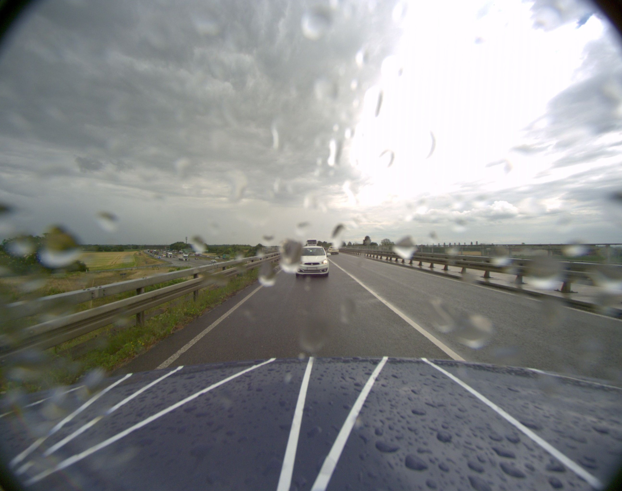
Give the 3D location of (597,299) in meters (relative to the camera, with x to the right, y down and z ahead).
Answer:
(7.51, 1.36, 5.75)

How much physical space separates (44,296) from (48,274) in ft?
77.0

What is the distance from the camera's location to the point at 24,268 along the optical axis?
215ft

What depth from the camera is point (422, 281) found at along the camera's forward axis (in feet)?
31.0

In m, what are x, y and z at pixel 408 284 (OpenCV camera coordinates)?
(3.90, 1.47, 8.82)

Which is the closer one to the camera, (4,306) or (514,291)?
(514,291)

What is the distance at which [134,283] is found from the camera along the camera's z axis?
2073 inches

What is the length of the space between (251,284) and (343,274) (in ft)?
16.8

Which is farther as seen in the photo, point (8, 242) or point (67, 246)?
point (67, 246)

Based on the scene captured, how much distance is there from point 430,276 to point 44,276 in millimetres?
92601

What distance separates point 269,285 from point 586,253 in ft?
39.3

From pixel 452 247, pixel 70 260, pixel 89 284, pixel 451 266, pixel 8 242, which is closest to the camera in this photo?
pixel 451 266

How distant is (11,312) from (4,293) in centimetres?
961

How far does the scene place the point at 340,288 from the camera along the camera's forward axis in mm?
8117

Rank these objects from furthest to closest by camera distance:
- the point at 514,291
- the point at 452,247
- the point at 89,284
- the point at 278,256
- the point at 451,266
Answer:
the point at 89,284 → the point at 278,256 → the point at 452,247 → the point at 451,266 → the point at 514,291

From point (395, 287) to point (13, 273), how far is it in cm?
10596

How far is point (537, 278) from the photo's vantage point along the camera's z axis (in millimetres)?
6498

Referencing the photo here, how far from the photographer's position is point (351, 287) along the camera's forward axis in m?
8.45

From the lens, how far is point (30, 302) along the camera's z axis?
4544 centimetres

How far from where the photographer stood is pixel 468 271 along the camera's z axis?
9.32 m

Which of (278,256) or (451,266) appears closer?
(451,266)

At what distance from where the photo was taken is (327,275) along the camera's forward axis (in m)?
11.3

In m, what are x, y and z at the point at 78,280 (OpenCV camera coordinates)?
(-60.84, 8.59, 56.91)
